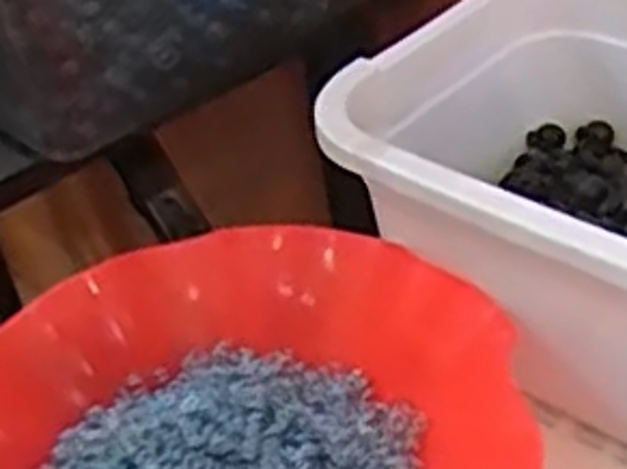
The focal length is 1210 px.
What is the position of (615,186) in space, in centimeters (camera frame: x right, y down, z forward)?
(13.5, -2.2, 53.4)

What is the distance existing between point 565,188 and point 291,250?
13.9 cm

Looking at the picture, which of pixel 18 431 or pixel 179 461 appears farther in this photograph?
pixel 18 431

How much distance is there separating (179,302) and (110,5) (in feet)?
0.47

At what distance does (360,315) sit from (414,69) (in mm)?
113

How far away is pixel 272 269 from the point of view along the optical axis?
0.55 meters

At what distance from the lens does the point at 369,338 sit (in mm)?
522

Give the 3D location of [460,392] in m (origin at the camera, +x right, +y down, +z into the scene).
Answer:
(0.059, 0.063, 0.483)

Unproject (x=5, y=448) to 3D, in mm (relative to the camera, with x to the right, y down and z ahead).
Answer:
(-130, 91, 535)

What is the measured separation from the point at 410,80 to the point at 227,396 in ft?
0.53

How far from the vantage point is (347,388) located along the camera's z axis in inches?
20.32

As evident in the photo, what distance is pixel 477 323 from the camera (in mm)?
477

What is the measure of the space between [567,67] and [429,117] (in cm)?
9.3

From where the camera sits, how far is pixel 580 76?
0.61 meters

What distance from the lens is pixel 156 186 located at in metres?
0.77

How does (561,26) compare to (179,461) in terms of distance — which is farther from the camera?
(561,26)

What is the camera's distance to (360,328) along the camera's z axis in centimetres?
52.6

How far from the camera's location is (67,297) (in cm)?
53.4

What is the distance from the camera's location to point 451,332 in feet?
1.60

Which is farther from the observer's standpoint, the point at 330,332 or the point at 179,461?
the point at 330,332

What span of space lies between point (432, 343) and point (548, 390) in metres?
0.06
